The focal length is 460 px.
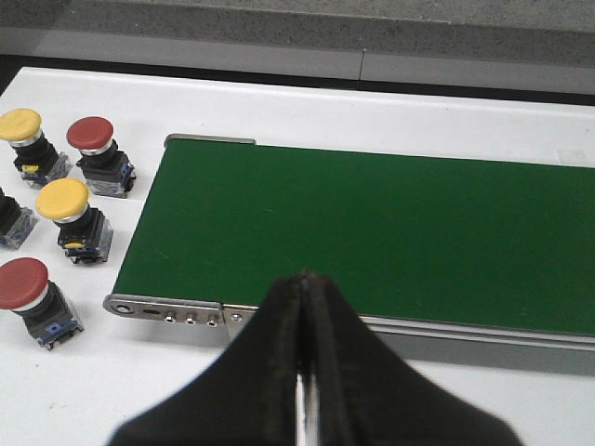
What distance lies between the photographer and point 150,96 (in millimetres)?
534

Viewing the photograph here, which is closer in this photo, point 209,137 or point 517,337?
point 517,337

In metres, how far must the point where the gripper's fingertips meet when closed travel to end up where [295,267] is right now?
0.209

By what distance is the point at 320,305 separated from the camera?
3.69 inches

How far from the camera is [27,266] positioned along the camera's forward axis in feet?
1.033

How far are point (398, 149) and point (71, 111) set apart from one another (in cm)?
36.4

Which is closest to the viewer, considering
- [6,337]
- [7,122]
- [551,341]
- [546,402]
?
[551,341]

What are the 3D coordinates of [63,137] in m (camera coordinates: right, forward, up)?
(-0.249, 0.490, 0.070)

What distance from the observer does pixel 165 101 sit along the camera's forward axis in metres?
0.529

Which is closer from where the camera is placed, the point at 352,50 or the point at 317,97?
the point at 352,50

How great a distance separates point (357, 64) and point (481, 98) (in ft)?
0.502

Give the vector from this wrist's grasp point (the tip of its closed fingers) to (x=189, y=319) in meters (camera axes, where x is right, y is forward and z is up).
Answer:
(-0.073, 0.192, -0.044)

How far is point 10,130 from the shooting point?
392 mm

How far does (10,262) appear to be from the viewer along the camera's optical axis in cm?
31.7

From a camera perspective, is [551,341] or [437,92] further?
[437,92]

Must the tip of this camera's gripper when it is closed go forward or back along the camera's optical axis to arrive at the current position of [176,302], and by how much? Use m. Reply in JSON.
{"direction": "forward", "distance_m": 0.189}

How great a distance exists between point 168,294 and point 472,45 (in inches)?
15.52

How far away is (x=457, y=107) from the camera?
53.2 cm

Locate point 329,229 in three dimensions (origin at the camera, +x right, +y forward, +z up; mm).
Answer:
(24, 346, -19)

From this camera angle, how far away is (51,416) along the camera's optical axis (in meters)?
0.326

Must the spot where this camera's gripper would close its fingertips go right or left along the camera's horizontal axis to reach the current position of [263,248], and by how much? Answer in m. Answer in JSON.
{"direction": "left", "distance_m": 0.025}

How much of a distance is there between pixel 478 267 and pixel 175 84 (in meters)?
0.399

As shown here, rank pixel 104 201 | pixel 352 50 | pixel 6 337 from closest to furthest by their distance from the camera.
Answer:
pixel 6 337 < pixel 104 201 < pixel 352 50

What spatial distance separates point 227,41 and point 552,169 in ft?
1.149

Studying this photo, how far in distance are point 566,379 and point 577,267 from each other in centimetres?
9.0

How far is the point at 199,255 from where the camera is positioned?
329 mm

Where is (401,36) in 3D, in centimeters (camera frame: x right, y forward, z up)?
(10.8, 48.3, 17.6)
